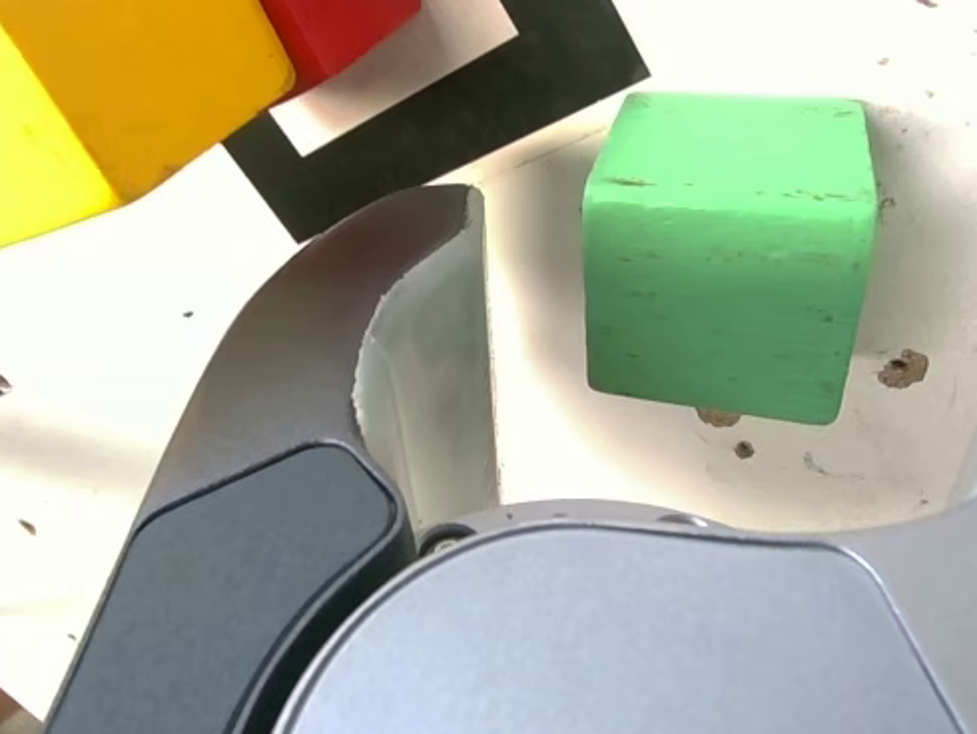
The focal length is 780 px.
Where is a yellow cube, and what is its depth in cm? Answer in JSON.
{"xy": [58, 34], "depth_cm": 8.4}
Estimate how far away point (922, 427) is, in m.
0.17
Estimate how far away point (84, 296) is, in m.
0.24
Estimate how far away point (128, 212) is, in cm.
21.0
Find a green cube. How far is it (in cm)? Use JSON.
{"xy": [728, 204], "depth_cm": 11.0}
